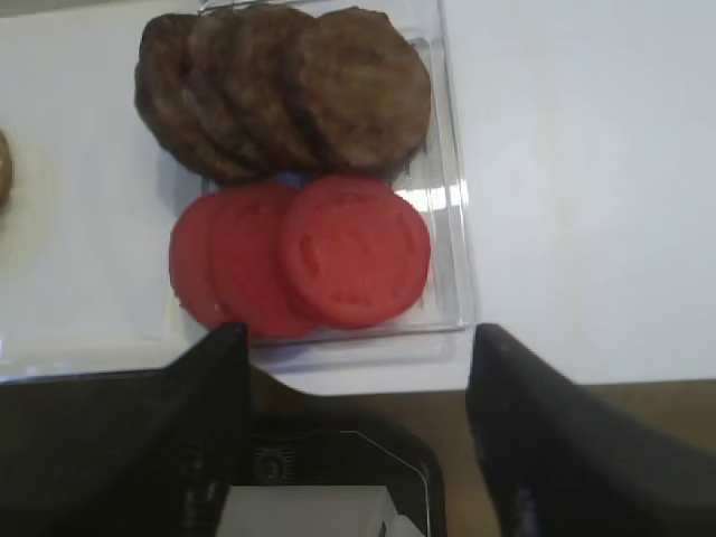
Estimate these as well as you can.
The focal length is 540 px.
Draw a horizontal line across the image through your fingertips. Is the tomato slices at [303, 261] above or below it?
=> above
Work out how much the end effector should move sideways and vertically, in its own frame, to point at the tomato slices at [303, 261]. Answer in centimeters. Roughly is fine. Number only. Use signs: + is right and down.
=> [-3, 4]
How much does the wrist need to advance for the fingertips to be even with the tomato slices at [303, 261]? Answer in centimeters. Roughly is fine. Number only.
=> 15
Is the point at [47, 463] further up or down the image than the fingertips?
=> down
